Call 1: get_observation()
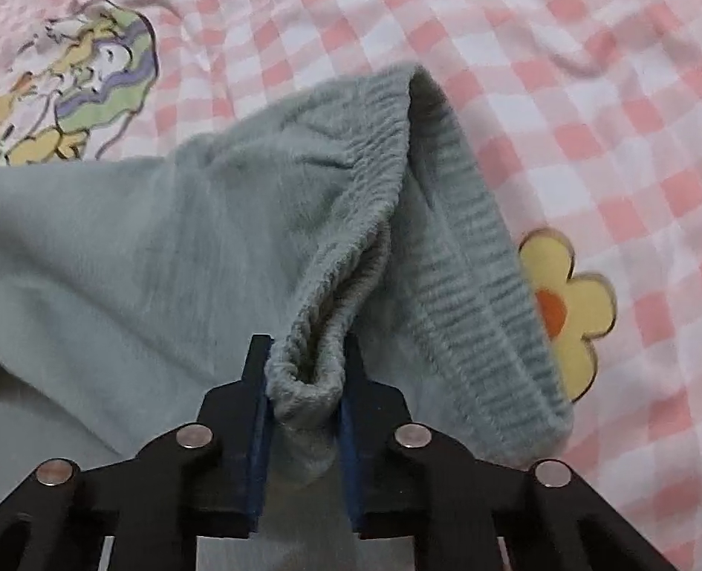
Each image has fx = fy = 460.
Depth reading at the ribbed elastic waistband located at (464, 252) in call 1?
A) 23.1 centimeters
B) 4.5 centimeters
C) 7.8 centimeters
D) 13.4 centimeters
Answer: D
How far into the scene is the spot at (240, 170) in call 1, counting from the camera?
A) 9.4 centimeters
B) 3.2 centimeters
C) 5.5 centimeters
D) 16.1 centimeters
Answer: D
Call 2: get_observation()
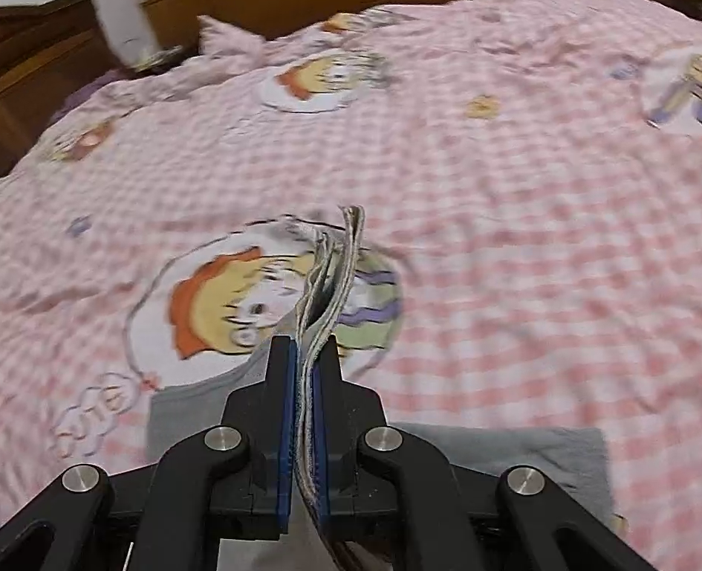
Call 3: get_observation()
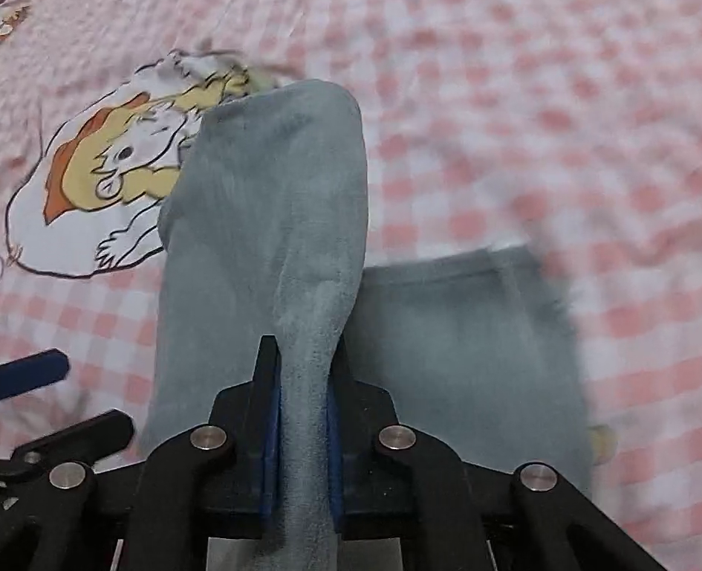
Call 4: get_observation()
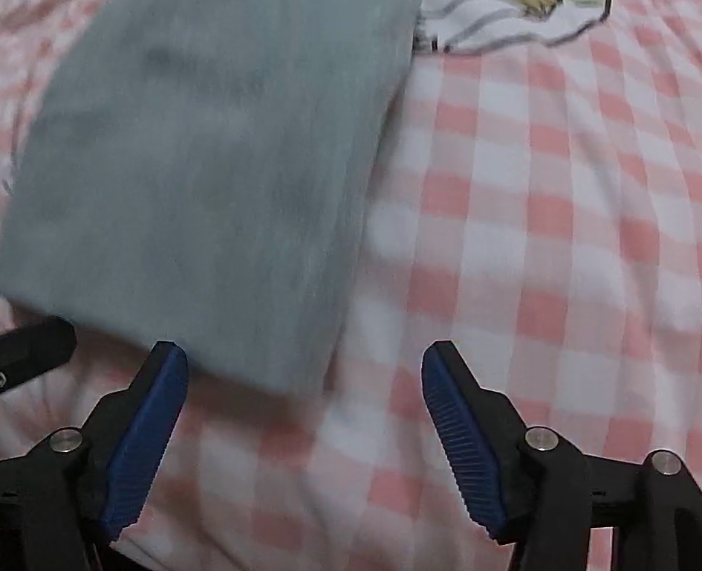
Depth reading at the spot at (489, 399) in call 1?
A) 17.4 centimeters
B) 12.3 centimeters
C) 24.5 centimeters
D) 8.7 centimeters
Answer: B
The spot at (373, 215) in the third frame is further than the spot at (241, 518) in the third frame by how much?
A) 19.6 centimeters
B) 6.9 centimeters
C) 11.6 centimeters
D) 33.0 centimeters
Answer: A
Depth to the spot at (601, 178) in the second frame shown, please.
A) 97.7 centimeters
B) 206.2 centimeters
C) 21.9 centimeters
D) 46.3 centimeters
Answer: D
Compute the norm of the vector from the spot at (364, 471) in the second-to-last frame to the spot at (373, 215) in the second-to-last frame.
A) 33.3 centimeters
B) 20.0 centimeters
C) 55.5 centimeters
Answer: B
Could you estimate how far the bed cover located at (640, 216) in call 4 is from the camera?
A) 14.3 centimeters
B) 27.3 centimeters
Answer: A
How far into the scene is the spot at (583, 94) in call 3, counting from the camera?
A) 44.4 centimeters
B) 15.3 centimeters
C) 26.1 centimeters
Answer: C
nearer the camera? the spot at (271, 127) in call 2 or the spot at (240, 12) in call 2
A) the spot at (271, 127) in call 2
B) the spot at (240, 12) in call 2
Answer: A
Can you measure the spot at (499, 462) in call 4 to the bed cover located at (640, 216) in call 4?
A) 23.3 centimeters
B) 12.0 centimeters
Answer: B
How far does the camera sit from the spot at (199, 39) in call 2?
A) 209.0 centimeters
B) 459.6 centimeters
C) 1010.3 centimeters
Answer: A
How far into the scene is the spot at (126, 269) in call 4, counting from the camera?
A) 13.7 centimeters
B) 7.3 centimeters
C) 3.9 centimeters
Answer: A
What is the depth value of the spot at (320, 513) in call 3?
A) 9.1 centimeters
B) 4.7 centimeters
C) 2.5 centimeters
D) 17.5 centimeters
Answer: A
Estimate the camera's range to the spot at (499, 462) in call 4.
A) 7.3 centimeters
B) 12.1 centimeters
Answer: A
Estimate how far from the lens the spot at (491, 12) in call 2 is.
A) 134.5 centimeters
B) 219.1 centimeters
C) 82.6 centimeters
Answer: C
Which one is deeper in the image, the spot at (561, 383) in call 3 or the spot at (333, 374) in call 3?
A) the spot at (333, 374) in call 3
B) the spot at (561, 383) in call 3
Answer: B
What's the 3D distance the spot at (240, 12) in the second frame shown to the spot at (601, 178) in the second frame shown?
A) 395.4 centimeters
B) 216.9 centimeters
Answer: B
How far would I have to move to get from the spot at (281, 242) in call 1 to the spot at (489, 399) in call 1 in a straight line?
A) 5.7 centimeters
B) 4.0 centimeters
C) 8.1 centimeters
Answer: C
